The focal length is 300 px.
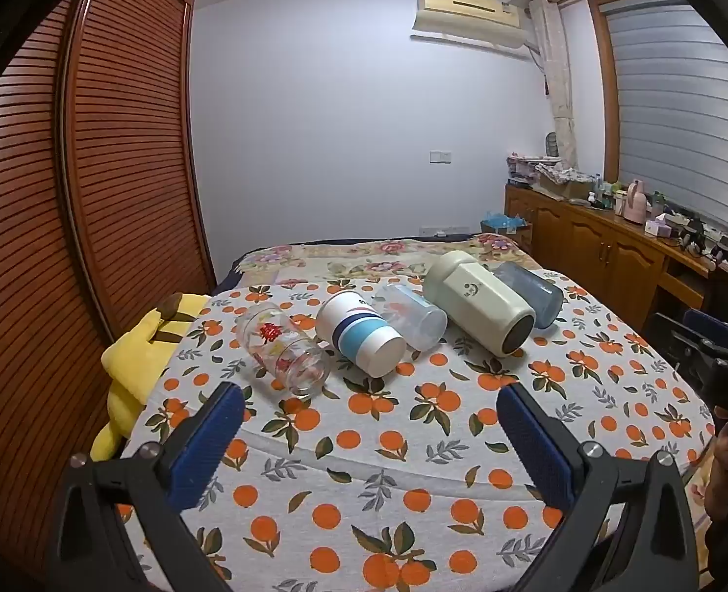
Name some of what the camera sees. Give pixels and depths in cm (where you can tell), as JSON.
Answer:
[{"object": "cream mug", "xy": [477, 303], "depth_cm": 31.7}, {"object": "frosted clear cup", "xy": [411, 316]}, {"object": "blue-grey cup", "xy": [531, 291], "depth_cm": 35.7}, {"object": "yellow plush toy", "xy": [134, 365], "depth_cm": 41.0}, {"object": "orange-print cloth", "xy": [374, 463], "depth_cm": 21.6}, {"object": "slatted wooden wardrobe", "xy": [105, 168]}]

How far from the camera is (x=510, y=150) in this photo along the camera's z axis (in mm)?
2039

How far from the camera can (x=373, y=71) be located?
5.581 ft

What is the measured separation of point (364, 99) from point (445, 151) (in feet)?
2.36

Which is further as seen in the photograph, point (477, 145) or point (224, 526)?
point (477, 145)

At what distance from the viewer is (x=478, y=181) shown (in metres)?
2.15

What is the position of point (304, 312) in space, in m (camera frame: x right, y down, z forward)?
(-0.086, 0.023, 0.431)

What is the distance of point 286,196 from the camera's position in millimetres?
2066

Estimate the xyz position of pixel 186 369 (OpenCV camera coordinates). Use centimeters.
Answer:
(-21.9, 8.9, 31.6)

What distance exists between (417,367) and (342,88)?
2099mm

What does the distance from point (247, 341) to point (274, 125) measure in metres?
2.03

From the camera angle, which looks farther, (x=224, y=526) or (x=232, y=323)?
(x=232, y=323)

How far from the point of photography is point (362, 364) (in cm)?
29.0

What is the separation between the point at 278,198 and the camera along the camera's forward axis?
6.769 ft

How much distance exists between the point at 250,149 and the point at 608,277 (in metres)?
2.40

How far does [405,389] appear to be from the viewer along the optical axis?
29.1 centimetres

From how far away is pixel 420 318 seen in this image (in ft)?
1.07

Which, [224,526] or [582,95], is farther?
[582,95]
